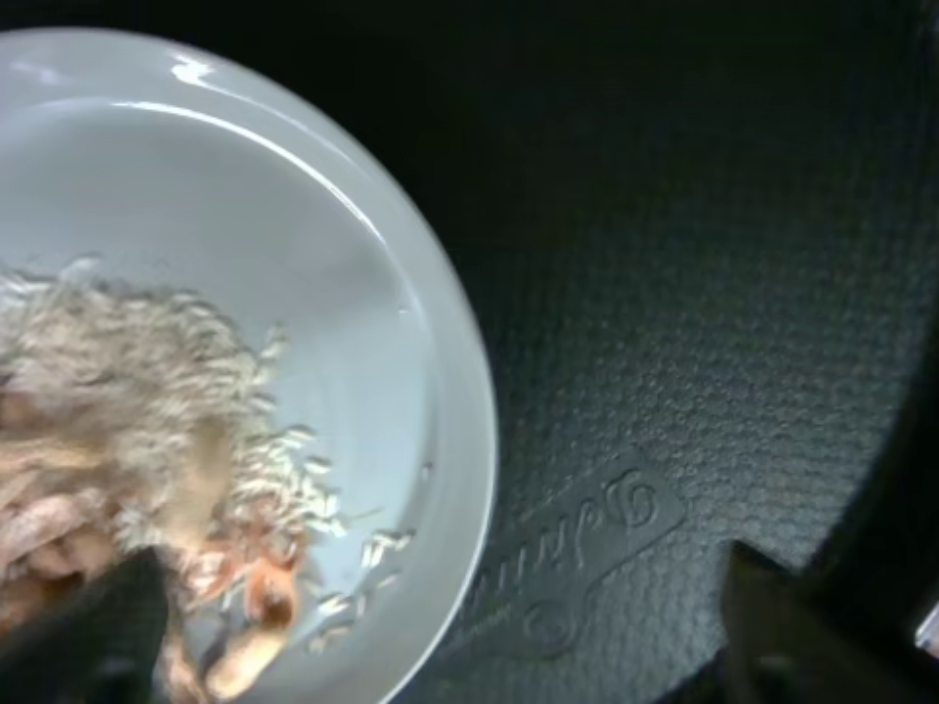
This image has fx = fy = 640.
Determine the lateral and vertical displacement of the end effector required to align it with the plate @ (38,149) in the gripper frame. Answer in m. Left by 0.102 metres and up by 0.049 metres
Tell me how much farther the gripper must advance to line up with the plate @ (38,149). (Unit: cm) ~9.2 centimetres
